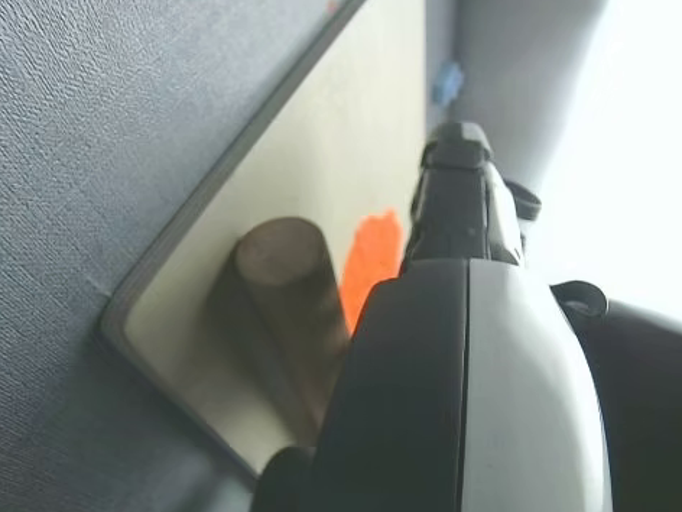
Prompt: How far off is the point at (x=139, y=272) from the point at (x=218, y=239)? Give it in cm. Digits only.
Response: 2.5

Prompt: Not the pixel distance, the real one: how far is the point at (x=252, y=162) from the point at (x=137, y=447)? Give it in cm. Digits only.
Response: 8.7

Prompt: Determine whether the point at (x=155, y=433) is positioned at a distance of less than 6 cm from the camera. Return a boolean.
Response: false

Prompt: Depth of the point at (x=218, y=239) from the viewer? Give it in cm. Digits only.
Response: 13.8

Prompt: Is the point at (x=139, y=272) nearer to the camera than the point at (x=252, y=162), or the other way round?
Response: point at (x=139, y=272)

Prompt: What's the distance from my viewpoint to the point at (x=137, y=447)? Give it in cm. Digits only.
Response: 13.2

